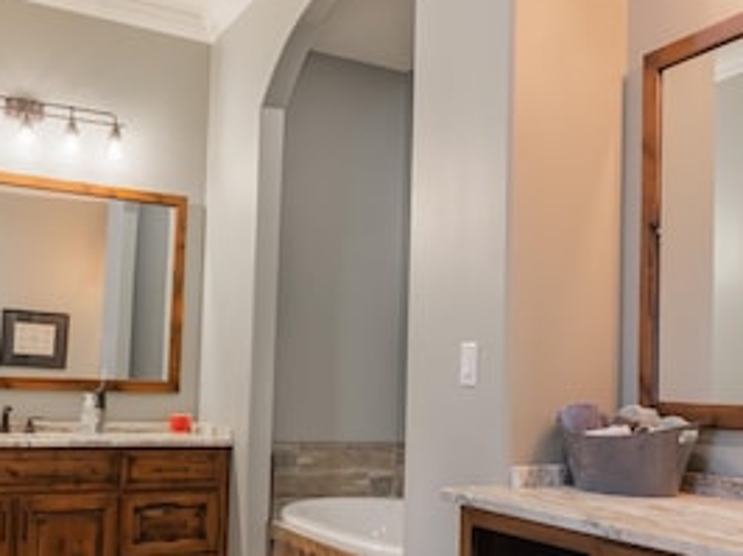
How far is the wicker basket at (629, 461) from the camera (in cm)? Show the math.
Edges: (564, 455), (694, 448)
Actual span ≈ 30.1 cm
Span in the image = √((694 - 564)² + (455 - 448)²) = 130 px
Focal length ≈ 870 px
Depth = focal length · actual span / span in the image = 870 · 30.1 / 130 = 201.4 cm
